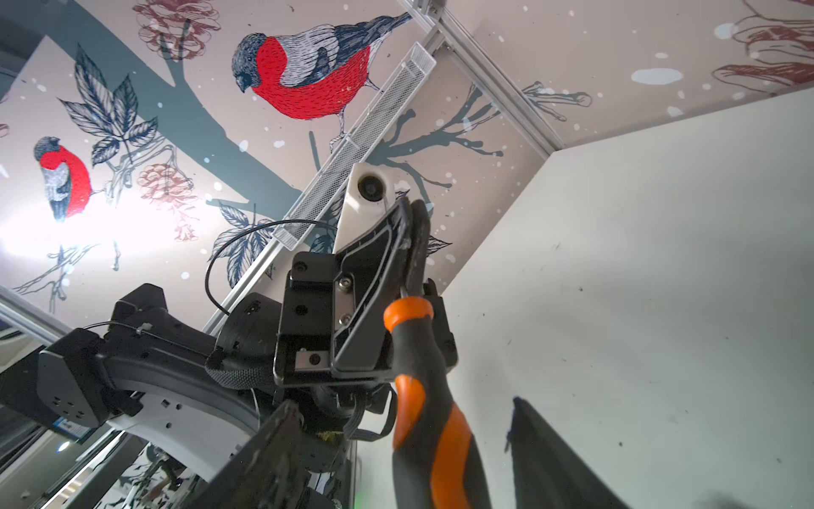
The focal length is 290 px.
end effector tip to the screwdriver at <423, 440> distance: 0.017 m.
